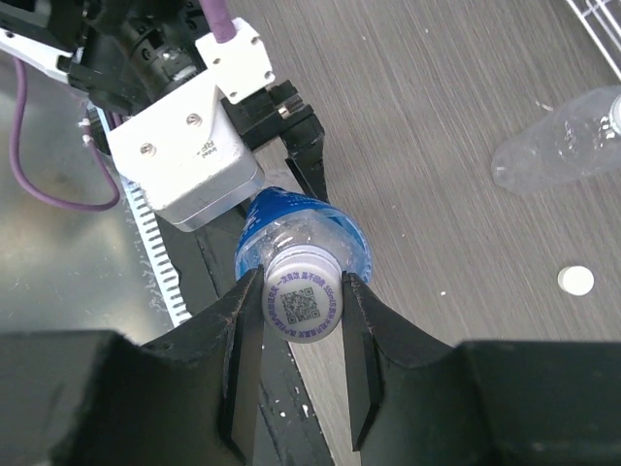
If this photo were rotated 180 degrees, would the plain bottle at pixel [574, 145] end up left of centre?

yes

To crop this photo so the white cap at pixel [303, 291] is cut out but the plain bottle at pixel [574, 145] stays in, which side should be trimmed: right or left?

left

Reading the photo row by row from the bottom, which of the plain bottle at pixel [574, 145] or the white cap at pixel [303, 291] would you reach first?

the white cap

Does the plain bottle at pixel [574, 145] fail to be farther from the lens than the white cap at pixel [303, 291]?

no

